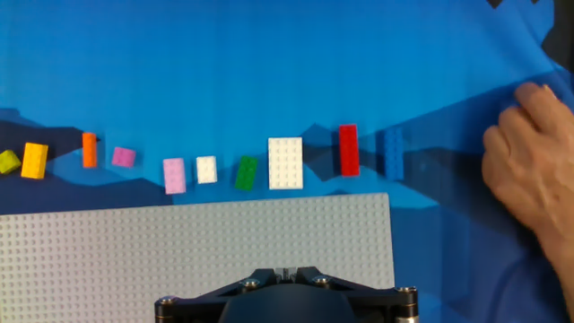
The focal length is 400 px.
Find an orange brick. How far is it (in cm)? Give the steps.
Pixel: (90, 149)
Opposite edges: (89, 133), (89, 167)
Apparent size = 167 - 133 = 34 px
True size ≈ 3.2 cm
Distance = focal length * true size / apparent size = 400 * 3.2 / 34 = 37.6 cm
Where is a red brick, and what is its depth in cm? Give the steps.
Pixel: (348, 149)
Opposite edges: (347, 125), (350, 176)
Apparent size = sqrt((350 - 347)^2 + (176 - 125)^2) = 51 px
True size ≈ 4.8 cm
Distance = focal length * true size / apparent size = 400 * 4.8 / 51 = 37.6 cm
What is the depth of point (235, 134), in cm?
39.4
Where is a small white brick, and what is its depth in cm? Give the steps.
Pixel: (206, 169)
Opposite edges: (207, 156), (207, 183)
Apparent size = 183 - 156 = 27 px
True size ≈ 2.6 cm
Distance = focal length * true size / apparent size = 400 * 2.6 / 27 = 38.5 cm
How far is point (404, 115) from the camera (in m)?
0.39
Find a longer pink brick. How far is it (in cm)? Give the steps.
Pixel: (175, 176)
Opposite edges: (173, 158), (176, 193)
Apparent size = sqrt((176 - 173)^2 + (193 - 158)^2) = 35 px
True size ≈ 3.3 cm
Distance = focal length * true size / apparent size = 400 * 3.3 / 35 = 37.7 cm
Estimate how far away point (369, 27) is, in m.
0.39
